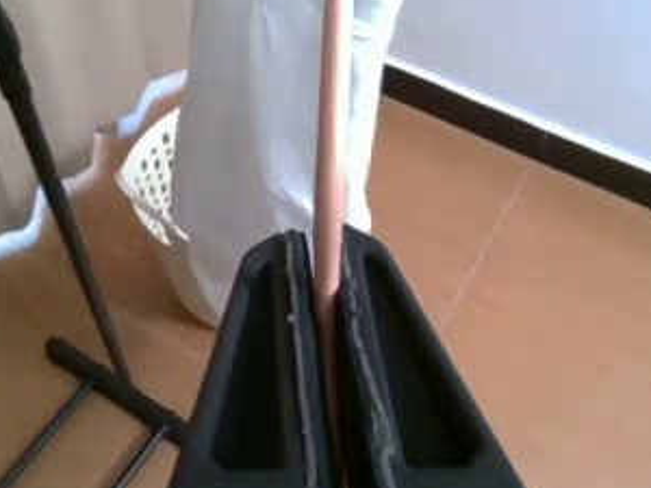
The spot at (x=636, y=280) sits 51 in from the camera.
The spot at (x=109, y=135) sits 55 in from the camera.
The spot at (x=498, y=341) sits 49 in from the camera.
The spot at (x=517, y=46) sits 52 in from the camera.
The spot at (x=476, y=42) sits 54 in from the camera.
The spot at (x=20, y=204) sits 50 in from the camera.
